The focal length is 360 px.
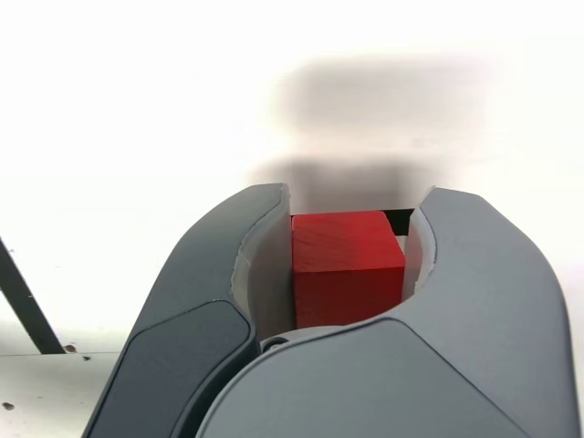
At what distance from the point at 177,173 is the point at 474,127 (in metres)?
0.159

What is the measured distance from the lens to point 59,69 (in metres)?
0.171

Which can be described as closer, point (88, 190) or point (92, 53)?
point (92, 53)

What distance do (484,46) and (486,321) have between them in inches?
5.98

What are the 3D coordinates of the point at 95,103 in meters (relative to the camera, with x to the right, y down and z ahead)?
(-0.098, -0.059, 0.179)

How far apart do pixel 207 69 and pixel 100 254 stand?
5.27 inches

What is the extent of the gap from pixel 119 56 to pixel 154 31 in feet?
0.069

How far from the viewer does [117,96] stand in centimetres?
17.7

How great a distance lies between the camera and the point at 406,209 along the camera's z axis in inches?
8.06

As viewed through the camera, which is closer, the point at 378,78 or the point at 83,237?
the point at 378,78

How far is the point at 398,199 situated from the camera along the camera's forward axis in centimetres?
20.2

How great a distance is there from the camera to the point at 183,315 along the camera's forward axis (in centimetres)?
7.4

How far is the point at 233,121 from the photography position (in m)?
0.182

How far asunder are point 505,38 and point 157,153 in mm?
178

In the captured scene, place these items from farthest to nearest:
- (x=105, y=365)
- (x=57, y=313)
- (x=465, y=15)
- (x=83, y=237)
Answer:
(x=105, y=365), (x=57, y=313), (x=83, y=237), (x=465, y=15)

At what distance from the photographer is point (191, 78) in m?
0.172

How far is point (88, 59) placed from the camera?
0.553 feet

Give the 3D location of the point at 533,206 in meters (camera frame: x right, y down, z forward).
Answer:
(0.140, -0.007, 0.202)

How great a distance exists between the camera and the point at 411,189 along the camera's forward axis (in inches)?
7.82

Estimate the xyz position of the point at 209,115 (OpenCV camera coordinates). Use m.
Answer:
(-0.041, -0.053, 0.181)

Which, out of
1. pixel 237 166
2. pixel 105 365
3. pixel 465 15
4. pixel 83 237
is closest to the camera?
pixel 465 15

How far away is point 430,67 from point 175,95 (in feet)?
0.407
